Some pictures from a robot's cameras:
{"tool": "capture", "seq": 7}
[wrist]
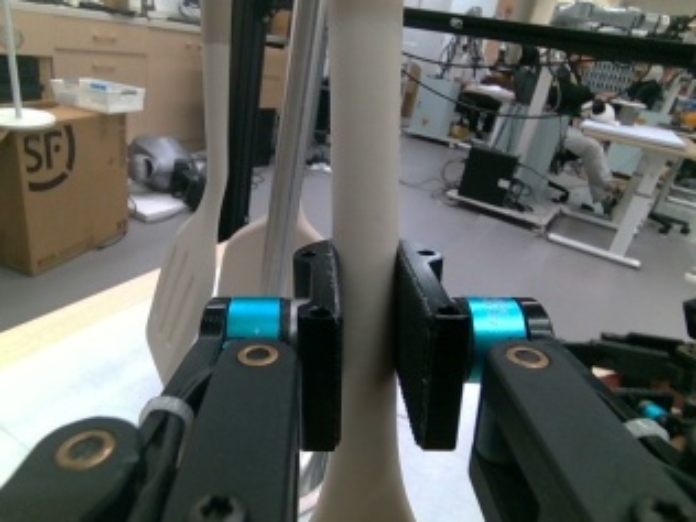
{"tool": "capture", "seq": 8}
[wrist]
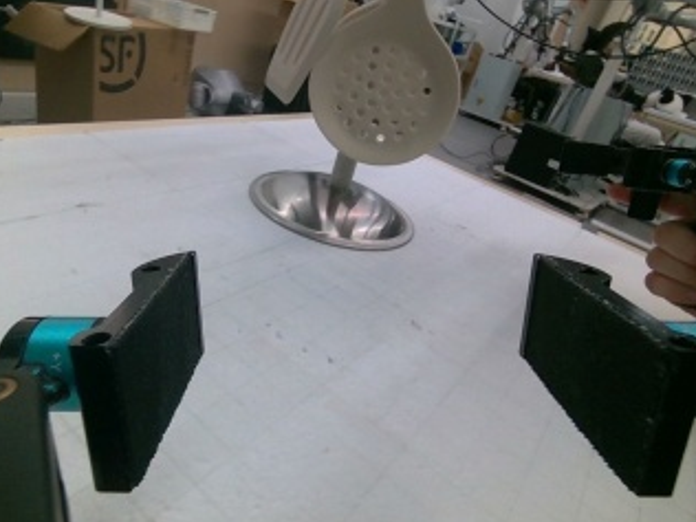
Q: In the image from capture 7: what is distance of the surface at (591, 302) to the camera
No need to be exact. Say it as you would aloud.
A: two hundred twenty-one centimetres
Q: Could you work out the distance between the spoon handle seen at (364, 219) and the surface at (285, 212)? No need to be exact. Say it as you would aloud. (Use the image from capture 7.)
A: twenty-one centimetres
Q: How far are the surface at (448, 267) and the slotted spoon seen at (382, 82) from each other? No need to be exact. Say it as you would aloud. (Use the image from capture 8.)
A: fifteen centimetres
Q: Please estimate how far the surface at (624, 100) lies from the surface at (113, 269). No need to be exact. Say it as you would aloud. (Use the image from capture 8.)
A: three hundred sixty-three centimetres
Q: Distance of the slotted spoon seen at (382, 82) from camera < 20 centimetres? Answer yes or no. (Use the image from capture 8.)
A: no
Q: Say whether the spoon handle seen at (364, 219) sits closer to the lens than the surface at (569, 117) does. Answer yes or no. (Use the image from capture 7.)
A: yes
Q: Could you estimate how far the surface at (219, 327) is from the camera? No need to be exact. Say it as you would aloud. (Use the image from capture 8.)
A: twenty-five centimetres
